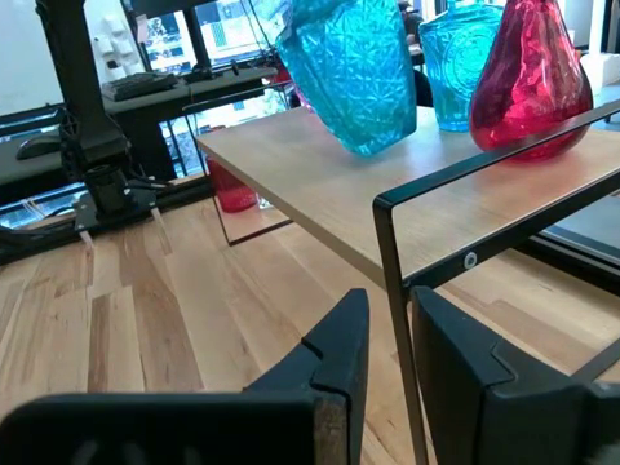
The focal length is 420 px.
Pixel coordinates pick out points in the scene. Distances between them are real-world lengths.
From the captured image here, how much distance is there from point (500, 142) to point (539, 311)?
0.170 metres

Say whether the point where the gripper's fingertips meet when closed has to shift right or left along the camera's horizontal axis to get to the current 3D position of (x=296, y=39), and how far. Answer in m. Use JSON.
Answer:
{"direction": "left", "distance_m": 0.029}

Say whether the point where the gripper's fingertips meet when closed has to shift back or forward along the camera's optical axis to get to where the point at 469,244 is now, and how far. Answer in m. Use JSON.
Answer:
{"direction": "forward", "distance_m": 0.065}

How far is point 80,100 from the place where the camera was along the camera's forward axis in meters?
0.607

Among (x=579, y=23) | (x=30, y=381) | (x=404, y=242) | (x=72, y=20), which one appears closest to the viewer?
(x=404, y=242)

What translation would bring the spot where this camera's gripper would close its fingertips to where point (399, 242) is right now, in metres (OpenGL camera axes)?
(0.019, 0.014, -0.078)

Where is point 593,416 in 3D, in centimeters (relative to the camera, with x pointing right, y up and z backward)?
(2.5, -1.6, -3.5)

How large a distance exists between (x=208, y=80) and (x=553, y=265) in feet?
3.319

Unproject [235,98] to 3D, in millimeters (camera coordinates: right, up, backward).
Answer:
(-192, 352, -1127)

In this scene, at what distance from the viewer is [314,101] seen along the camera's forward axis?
0.280 meters

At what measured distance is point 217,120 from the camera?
3.766ft

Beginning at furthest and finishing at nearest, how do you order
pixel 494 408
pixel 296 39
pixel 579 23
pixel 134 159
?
pixel 579 23 > pixel 134 159 > pixel 296 39 > pixel 494 408

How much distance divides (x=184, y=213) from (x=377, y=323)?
0.448 metres

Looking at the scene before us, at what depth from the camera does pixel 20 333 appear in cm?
48.0

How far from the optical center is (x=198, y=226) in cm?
65.0

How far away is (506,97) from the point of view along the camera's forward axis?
225 mm

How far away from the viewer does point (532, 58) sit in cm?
21.4

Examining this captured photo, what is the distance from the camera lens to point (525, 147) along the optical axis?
171mm

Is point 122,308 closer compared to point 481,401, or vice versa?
point 481,401

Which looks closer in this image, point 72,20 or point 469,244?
point 469,244

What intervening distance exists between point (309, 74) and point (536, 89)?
135 millimetres

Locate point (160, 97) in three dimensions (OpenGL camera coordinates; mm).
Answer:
(-364, 333, -1069)

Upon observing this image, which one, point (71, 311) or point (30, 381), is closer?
point (30, 381)

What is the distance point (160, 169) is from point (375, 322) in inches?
35.50

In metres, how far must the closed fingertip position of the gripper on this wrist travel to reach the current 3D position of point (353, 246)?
0.087

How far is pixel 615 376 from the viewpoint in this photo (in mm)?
259

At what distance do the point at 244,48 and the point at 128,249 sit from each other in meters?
2.969
